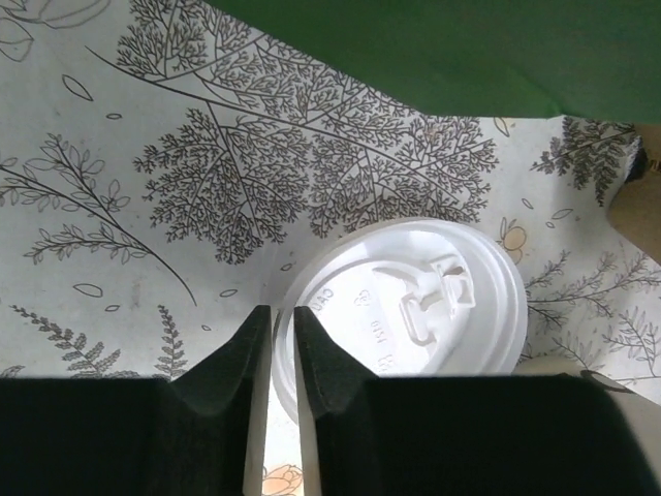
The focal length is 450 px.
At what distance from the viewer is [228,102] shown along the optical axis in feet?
0.421

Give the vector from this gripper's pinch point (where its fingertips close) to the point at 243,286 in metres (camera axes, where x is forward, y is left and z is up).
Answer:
(0.001, 0.014, 0.007)

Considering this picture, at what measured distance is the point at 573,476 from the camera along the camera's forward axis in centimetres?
3.1

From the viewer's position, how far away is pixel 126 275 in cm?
13.4

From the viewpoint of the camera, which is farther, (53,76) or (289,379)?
(289,379)

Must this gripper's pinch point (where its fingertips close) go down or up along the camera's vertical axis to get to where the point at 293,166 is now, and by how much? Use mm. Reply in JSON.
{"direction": "up", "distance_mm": 46}

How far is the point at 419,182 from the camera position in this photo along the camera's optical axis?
0.158 meters

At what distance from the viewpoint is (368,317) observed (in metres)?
0.168

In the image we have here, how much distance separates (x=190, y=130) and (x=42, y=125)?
0.130ft

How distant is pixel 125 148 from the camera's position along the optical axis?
0.403 ft

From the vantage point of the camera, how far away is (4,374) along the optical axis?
0.132 m

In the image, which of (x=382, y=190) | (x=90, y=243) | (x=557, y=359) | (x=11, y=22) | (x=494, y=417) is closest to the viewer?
(x=494, y=417)

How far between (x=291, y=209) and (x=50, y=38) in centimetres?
8.2

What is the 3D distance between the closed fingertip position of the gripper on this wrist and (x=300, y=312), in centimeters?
1.6

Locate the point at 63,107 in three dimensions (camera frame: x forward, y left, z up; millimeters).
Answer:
(114, 73, 38)

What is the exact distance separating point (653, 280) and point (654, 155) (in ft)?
0.219

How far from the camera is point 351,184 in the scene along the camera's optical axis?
149 millimetres

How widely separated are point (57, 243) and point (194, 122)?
54 mm

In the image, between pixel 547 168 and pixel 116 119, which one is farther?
pixel 547 168

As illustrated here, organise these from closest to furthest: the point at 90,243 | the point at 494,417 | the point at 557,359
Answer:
the point at 494,417, the point at 90,243, the point at 557,359

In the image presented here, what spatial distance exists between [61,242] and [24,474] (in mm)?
115

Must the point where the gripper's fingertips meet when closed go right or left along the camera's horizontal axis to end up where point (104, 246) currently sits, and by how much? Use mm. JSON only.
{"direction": "left", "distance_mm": 53}

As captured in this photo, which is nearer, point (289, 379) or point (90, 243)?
point (90, 243)

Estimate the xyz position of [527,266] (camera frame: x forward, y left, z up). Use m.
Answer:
(0.186, -0.079, -0.007)

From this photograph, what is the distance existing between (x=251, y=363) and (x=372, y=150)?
0.280 feet

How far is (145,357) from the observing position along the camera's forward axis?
145 mm

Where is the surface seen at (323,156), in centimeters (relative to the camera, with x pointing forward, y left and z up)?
(14.3, 0.2, 2.9)
